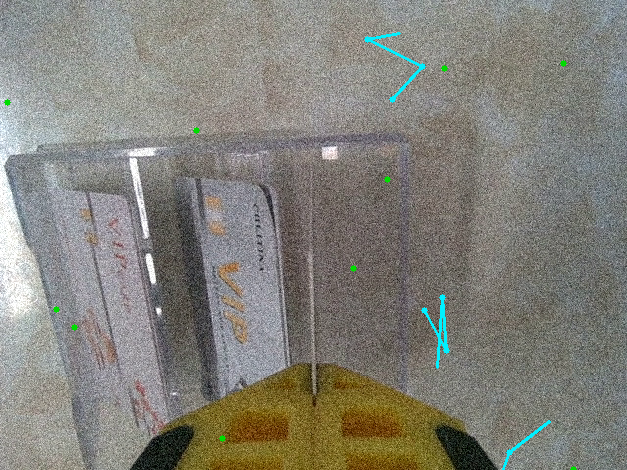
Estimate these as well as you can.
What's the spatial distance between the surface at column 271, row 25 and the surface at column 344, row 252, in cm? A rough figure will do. approx. 9 centimetres
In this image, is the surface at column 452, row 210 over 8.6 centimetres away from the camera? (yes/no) yes
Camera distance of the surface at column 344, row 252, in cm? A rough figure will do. approx. 16 centimetres
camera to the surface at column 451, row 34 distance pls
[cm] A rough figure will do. approx. 15 centimetres
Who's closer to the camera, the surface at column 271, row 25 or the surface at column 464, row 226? the surface at column 271, row 25
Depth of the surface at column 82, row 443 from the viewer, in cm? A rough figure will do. approx. 17 centimetres
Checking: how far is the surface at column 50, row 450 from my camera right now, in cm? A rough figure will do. approx. 17 centimetres
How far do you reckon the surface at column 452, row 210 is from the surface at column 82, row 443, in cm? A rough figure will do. approx. 19 centimetres
